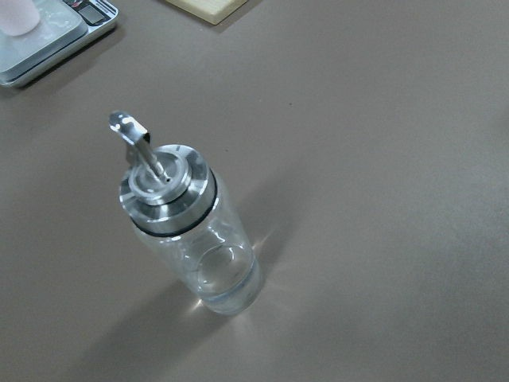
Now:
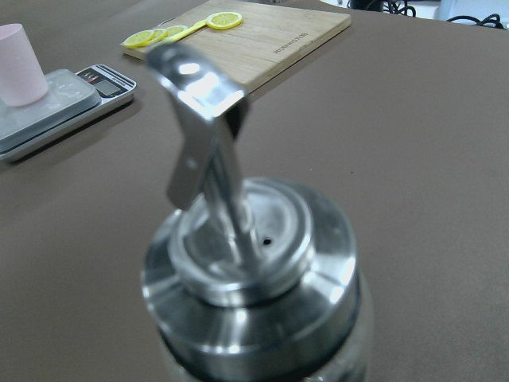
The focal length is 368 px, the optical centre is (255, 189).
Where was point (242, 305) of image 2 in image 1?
[163, 204]
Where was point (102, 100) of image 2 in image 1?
[89, 29]
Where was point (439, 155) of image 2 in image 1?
[358, 90]
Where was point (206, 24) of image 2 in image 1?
out of view
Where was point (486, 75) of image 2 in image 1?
[419, 12]
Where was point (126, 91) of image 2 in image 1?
[109, 19]
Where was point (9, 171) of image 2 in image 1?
[19, 96]
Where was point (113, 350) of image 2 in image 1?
[117, 230]
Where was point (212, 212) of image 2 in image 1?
[147, 167]
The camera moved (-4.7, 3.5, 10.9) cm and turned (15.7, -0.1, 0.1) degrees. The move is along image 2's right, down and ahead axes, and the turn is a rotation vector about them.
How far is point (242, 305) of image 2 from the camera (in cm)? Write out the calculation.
In image 1: (163, 204)
Lens distortion: small
Corrected for the turn = (163, 204) rotated by (-15.7, 0.1, -0.1) degrees = (159, 309)
Disparity in x = 159 - 242 = -83 px
Pixels from centre = 159 - 255 = -96 px
Depth = (focal length * move right - pixels from centre * move ahead) / disparity = (368 * (-4.7) - (-96) * 10.9) / (-83) = (-1729.6 - (-1046.4)) / (-83) = -683.2 / (-83) = 8.2 cm
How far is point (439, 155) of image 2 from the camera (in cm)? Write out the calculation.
In image 1: (358, 90)
Lens distortion: small
Corrected for the turn = (358, 90) rotated by (-15.7, 0.1, -0.1) degrees = (355, 193)
Disparity in x = 355 - 439 = -84 px
Pixels from centre = 355 - 255 = 100 px
Depth = (focal length * move right - pixels from centre * move ahead) / disparity = (368 * (-4.7) - 100 * 10.9) / (-84) = (-1729.6 - 1090) / (-84) = -2819.6 / (-84) = 33.6 cm
